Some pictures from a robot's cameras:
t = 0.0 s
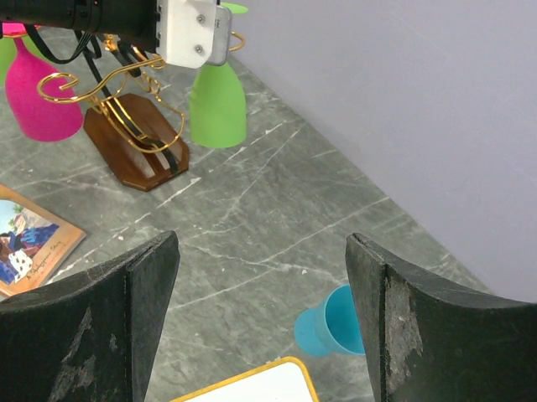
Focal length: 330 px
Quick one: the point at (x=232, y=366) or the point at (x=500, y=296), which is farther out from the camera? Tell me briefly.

The point at (x=500, y=296) lies farther out.

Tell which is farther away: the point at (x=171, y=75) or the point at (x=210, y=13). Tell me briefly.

The point at (x=171, y=75) lies farther out.

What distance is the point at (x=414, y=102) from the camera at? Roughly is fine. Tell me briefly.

Roughly 53 centimetres from the viewpoint.

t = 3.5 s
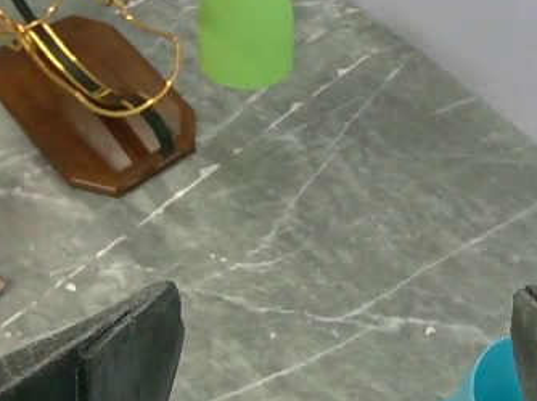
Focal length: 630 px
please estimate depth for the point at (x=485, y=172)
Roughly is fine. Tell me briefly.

The depth is 64 centimetres.

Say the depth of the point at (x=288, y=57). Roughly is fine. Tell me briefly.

The depth is 55 centimetres.

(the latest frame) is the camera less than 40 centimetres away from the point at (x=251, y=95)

Nope.

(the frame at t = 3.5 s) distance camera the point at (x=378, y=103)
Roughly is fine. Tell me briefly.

The depth is 68 centimetres.

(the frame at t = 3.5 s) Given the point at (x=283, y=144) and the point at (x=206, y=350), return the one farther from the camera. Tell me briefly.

the point at (x=283, y=144)

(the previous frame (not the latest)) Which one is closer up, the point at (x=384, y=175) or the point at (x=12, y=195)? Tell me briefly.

The nearer one is the point at (x=12, y=195).

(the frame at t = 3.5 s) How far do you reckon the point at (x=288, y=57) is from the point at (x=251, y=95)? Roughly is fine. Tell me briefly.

I get 14 centimetres.

